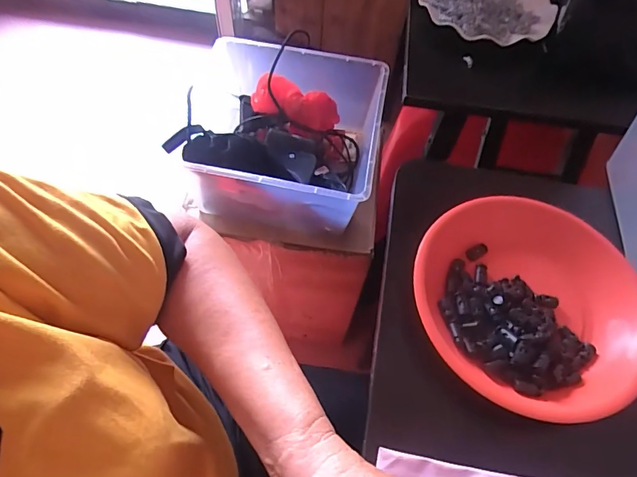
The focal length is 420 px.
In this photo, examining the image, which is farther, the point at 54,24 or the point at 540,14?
the point at 54,24

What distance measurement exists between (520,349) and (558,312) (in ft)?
0.227

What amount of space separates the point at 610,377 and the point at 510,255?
0.126m

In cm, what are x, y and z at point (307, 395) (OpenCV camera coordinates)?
(-0.7, 10.3, 27.6)

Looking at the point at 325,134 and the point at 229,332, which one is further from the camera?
the point at 325,134

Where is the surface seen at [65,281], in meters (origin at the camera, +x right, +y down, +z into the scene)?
(-0.147, 0.025, 0.246)

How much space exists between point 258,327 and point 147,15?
171.1cm

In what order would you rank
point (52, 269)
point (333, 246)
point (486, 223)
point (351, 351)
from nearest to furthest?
point (52, 269)
point (486, 223)
point (333, 246)
point (351, 351)

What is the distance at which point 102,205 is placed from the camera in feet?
1.020

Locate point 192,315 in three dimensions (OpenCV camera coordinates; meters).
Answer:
(-0.095, 0.058, 0.319)

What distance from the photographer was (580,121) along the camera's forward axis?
0.511 meters

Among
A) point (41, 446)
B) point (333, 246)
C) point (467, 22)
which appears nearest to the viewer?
point (41, 446)

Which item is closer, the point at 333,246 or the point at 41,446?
the point at 41,446

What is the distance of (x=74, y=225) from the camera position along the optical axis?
0.873 feet

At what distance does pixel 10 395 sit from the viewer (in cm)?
19.6

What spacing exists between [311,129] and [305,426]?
1.881 ft

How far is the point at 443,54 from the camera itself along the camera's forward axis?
55.6 cm

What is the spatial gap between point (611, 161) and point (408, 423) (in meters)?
0.362

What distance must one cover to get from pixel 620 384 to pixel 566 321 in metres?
0.062

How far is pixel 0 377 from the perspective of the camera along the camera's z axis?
0.195 m

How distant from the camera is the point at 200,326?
0.316m

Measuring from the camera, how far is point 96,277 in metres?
0.266

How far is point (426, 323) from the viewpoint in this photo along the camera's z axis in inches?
13.56
